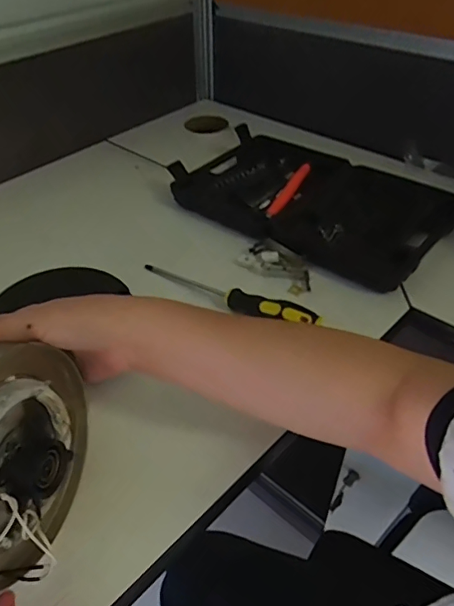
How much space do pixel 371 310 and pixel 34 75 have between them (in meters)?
0.686

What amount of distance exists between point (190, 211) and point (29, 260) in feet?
0.845

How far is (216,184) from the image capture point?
2.259 ft

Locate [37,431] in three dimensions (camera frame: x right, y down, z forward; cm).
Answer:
(-13.2, 8.9, 33.3)

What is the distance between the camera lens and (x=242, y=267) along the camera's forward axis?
0.589 meters

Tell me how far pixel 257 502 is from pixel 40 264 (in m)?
0.736

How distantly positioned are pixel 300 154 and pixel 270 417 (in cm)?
49.4

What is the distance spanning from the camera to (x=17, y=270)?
725mm

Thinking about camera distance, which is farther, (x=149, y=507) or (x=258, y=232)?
(x=258, y=232)

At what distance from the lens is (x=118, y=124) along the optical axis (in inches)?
37.76

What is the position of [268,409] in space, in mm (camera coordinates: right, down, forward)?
(31, 79, 364)

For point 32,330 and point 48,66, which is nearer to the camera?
point 32,330

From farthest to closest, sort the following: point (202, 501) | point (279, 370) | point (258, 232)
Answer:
1. point (258, 232)
2. point (202, 501)
3. point (279, 370)

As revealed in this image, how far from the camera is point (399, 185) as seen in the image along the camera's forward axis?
2.225ft

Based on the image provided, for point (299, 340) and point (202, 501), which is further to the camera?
point (202, 501)

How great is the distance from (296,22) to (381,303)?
48.4cm

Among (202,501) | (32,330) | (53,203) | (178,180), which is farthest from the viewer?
(53,203)

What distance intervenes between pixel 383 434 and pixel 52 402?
23.4 centimetres

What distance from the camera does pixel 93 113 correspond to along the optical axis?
931 mm

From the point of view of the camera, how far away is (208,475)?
16.07 inches

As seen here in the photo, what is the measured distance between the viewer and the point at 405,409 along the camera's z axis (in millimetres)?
347

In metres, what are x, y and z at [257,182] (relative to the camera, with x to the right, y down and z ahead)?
(0.041, -0.162, 0.690)

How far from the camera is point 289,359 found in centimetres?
35.8
